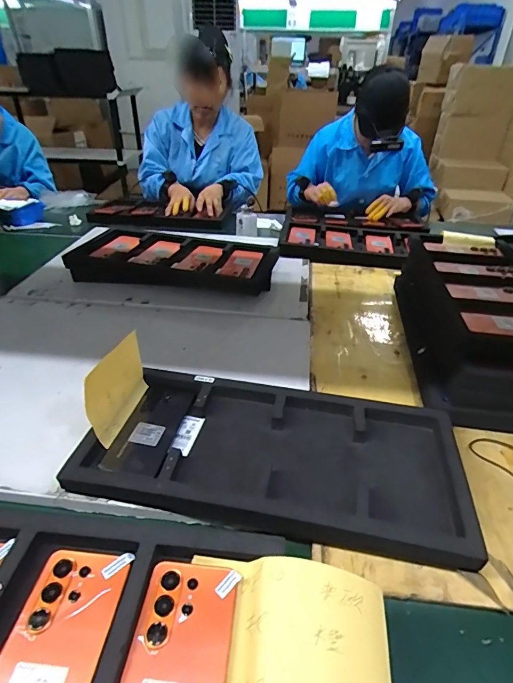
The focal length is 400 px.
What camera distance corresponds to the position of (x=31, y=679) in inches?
11.75

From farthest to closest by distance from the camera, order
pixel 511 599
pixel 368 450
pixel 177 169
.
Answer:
pixel 177 169 > pixel 368 450 > pixel 511 599

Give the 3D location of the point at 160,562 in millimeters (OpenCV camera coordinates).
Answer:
(-88, 204, 368)

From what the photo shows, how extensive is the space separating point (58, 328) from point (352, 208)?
1139mm

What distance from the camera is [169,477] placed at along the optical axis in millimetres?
479

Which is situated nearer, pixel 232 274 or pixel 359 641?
pixel 359 641

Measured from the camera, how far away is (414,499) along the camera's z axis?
474mm

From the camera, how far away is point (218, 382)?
633 millimetres

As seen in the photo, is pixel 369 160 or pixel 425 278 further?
pixel 369 160

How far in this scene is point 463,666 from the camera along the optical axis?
37.9 cm

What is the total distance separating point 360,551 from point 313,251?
0.853 meters

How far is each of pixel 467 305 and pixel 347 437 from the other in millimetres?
332

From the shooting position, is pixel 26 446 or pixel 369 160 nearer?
pixel 26 446

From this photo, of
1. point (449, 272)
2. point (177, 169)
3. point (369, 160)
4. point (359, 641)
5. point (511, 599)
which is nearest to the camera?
point (359, 641)

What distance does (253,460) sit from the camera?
51.6 cm

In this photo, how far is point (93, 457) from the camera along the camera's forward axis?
1.706 feet

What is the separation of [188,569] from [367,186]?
1409 millimetres

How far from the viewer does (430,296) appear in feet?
2.615

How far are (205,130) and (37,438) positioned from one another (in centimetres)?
134.2

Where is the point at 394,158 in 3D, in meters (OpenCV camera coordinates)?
(0.488, -0.646, 1.407)

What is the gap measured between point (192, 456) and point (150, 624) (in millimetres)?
225

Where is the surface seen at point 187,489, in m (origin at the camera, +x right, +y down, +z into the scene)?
(-0.080, 0.173, 0.465)

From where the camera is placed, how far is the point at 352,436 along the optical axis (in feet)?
1.850
